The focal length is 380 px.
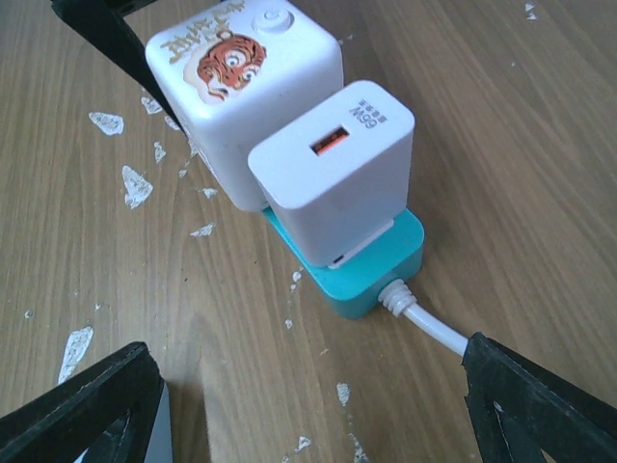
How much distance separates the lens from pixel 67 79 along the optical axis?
0.944ft

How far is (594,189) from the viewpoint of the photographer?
0.180m

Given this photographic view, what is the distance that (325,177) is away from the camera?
10.6 cm

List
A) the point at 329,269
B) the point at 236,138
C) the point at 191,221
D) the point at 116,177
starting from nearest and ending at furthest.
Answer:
the point at 236,138
the point at 329,269
the point at 191,221
the point at 116,177

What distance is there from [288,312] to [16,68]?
315 mm

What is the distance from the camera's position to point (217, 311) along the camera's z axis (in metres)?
0.185

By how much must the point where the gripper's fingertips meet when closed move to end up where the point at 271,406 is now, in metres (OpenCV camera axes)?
(-0.017, 0.042, 0.066)

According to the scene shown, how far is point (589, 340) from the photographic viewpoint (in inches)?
6.00

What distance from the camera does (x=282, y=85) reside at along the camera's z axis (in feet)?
0.383

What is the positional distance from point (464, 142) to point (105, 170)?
217 mm

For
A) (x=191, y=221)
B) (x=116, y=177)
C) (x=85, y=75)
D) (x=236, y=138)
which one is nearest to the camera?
(x=236, y=138)

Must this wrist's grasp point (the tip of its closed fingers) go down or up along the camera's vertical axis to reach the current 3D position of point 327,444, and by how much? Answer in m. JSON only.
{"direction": "down", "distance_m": 0.053}

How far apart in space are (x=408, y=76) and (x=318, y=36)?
0.128m

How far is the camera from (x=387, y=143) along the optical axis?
108 millimetres

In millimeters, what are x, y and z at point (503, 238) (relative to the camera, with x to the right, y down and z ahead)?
(91, 3, 177)

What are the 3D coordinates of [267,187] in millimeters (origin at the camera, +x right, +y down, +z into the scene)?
(-12, -13, 106)

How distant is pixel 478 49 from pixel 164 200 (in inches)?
8.34

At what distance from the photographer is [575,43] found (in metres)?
0.220

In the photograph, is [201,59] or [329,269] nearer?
[201,59]

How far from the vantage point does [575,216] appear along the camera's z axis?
17.6 centimetres

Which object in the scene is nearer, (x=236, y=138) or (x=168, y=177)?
(x=236, y=138)

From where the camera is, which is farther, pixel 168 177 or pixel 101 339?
pixel 168 177

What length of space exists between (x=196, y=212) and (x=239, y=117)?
10.9 centimetres

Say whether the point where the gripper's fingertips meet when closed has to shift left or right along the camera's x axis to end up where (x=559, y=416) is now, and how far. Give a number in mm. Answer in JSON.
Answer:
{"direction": "right", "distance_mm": 42}

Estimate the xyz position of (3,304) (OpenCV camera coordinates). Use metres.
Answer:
(-0.171, 0.040, 0.207)

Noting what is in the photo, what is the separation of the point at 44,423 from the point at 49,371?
15.6 centimetres

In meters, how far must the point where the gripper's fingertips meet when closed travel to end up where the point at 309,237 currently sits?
0.039
